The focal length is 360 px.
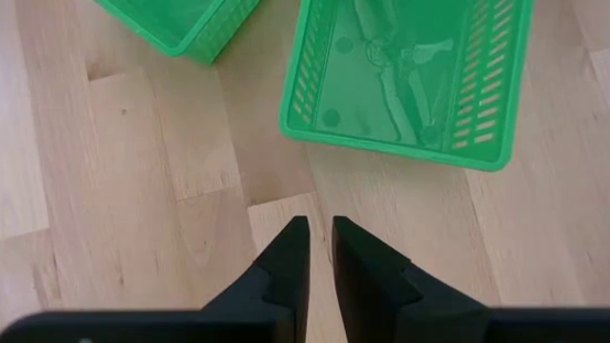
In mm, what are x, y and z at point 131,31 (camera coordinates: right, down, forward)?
(-124, -100, 248)

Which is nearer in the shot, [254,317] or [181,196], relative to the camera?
[254,317]

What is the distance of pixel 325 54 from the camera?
0.782ft

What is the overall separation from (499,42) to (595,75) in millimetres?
81

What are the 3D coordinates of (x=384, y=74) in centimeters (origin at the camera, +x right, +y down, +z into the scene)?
(5.2, -6.4, 23.6)

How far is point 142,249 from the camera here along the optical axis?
234 mm

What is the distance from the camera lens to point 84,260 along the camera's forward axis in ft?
0.770

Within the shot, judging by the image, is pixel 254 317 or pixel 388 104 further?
pixel 388 104

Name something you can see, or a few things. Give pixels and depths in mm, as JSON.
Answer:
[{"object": "green basket", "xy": [409, 65], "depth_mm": 235}]

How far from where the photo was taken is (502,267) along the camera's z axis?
22.1 centimetres

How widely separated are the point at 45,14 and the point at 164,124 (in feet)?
0.411

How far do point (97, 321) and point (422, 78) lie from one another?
0.771ft

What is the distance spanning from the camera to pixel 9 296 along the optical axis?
23.4 cm

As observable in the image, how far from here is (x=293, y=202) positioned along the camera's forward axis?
0.232 meters

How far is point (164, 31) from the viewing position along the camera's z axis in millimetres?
241

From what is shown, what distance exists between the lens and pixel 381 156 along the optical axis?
0.231 m

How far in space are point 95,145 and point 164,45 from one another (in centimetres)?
10.0
